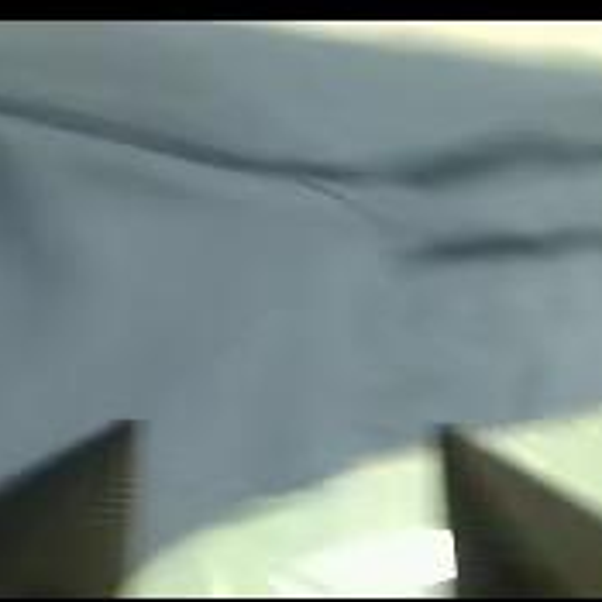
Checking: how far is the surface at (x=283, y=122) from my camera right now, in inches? ~11.0 in
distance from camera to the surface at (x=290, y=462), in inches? ~12.2 in
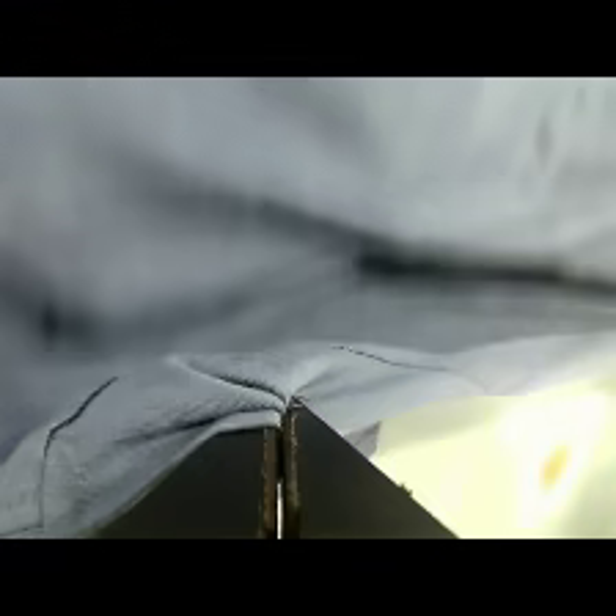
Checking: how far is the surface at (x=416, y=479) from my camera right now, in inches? ~15.1 in
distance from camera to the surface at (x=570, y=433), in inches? ~19.4 in
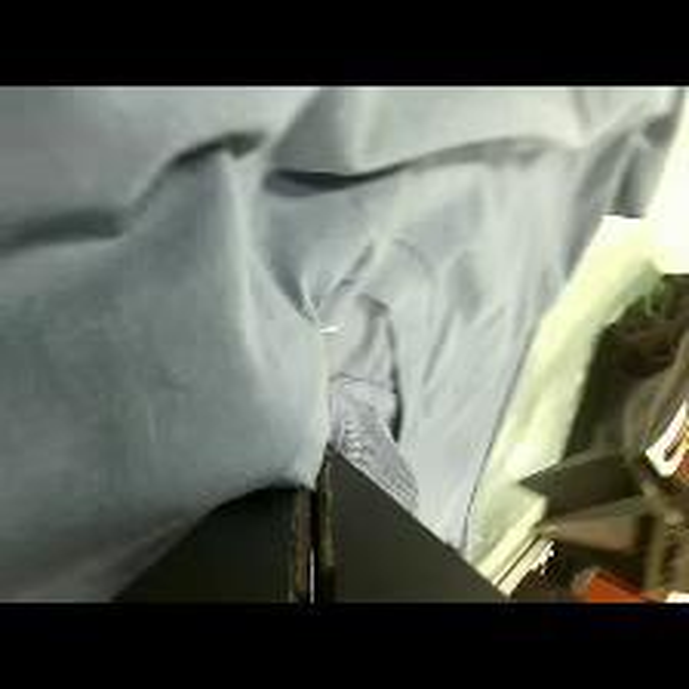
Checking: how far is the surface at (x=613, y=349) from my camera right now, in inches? ~24.0 in
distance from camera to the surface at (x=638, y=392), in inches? ~23.2 in
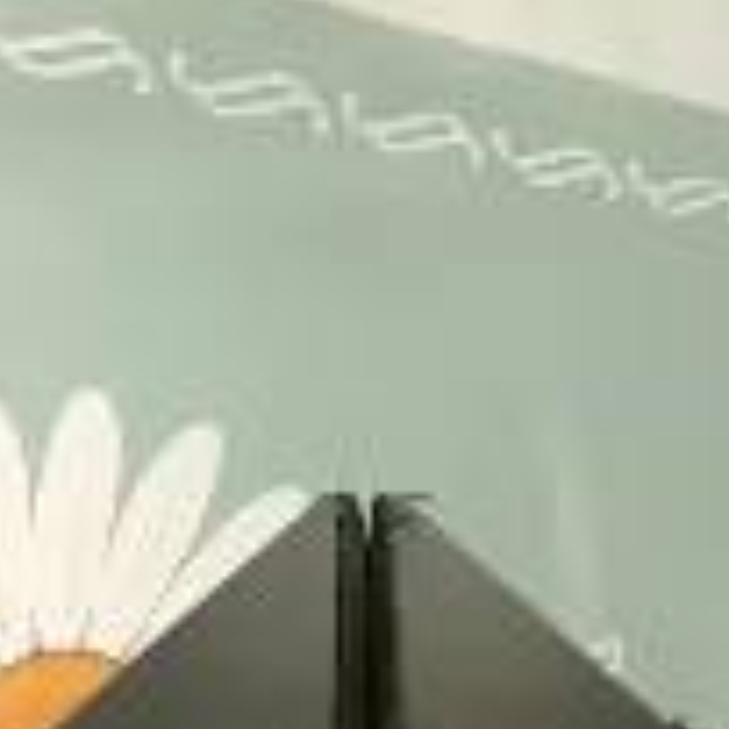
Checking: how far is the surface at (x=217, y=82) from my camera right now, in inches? ~11.2 in
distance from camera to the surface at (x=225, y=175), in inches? ~11.2 in
